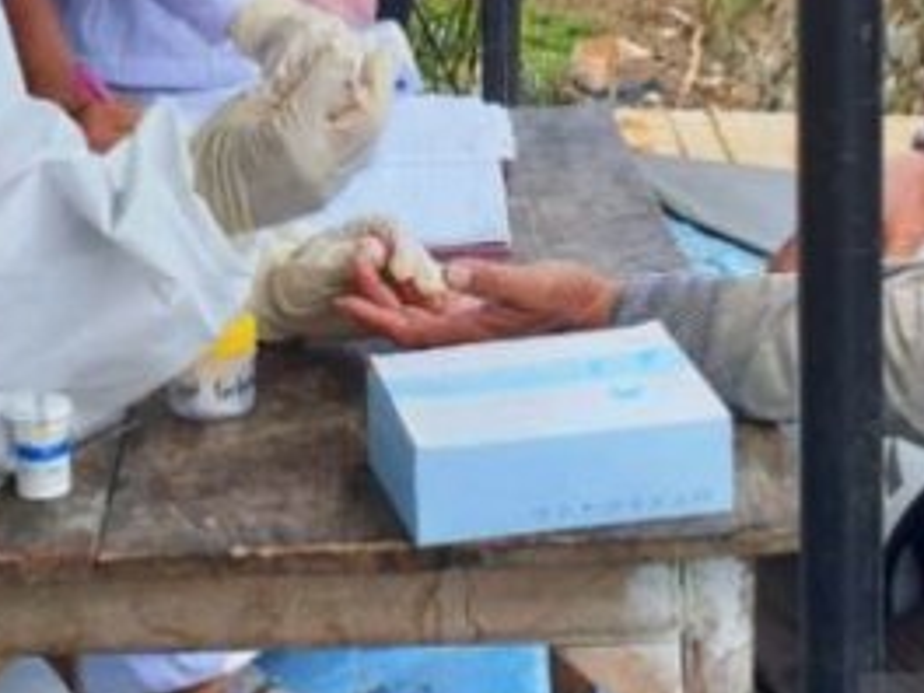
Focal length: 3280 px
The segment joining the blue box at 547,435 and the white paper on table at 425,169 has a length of 57.8 centimeters.
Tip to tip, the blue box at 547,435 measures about 21.5 centimeters.
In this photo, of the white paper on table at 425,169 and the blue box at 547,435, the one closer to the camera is the blue box.
